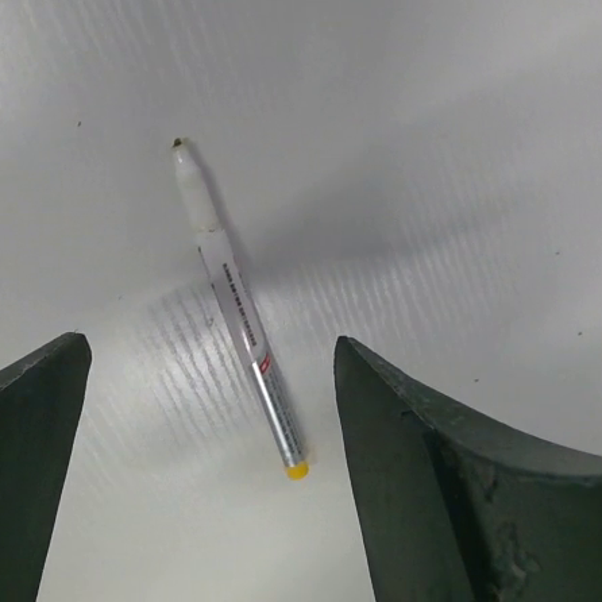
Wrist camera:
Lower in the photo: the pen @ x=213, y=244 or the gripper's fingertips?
the gripper's fingertips
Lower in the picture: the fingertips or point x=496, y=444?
point x=496, y=444
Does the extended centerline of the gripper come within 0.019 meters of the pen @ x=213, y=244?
yep
